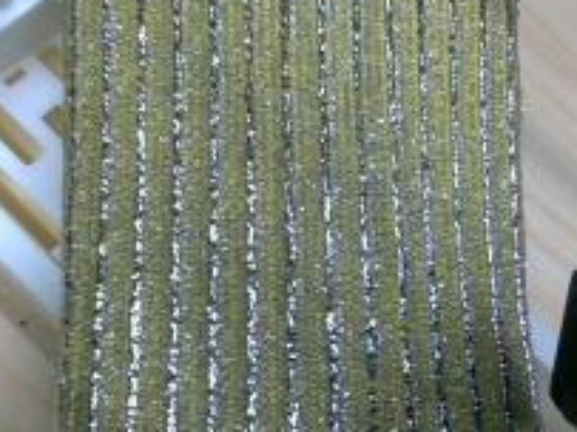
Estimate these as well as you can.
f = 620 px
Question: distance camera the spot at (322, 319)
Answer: Around 0.098 meters

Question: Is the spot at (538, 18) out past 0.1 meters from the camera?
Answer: Yep

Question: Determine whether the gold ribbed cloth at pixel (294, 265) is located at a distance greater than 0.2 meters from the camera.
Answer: Nope

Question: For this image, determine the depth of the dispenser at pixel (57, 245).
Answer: No dispenser visible

